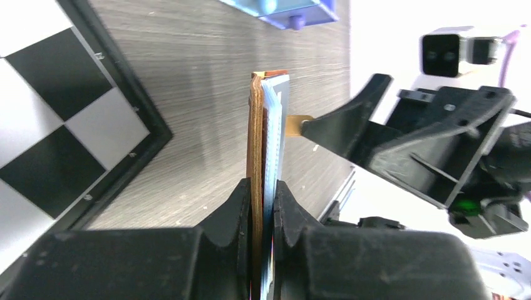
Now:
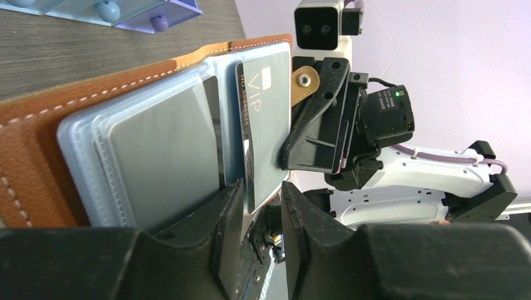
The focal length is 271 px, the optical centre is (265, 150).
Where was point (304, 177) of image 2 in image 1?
[365, 200]
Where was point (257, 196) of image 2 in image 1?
moved
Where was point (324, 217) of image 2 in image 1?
on the gripper
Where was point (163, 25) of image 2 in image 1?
[299, 24]
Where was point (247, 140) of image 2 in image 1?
moved
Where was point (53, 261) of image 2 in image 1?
on the gripper
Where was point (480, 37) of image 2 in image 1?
out of view
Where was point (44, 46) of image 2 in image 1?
[209, 25]
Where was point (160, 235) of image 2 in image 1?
on the gripper
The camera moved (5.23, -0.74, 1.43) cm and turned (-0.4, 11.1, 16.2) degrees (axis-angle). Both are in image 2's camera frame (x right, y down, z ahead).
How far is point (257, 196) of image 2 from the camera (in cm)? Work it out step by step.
Match in image 1: it moved, so can't triangulate
Depth ≈ 15.9 cm
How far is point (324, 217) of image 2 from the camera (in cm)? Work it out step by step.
Match in image 1: it moves with the camera, so can't triangulate
Depth ≈ 8.9 cm
